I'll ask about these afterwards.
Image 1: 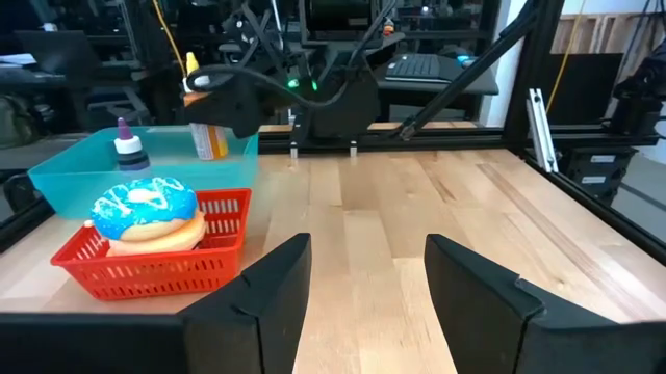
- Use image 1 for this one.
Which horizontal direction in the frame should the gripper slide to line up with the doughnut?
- left
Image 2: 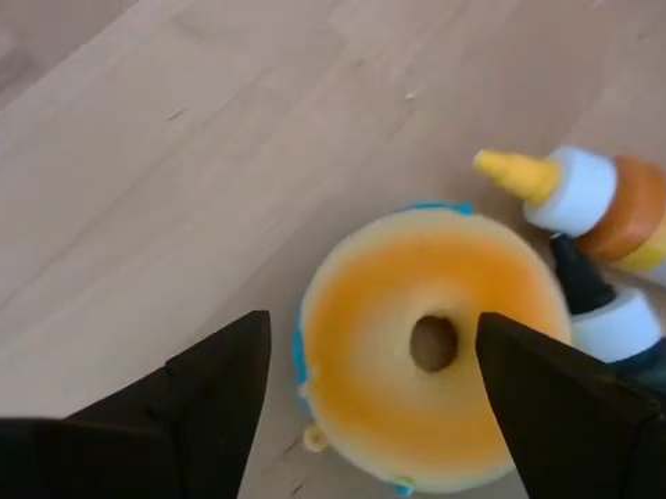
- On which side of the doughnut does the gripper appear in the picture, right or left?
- left
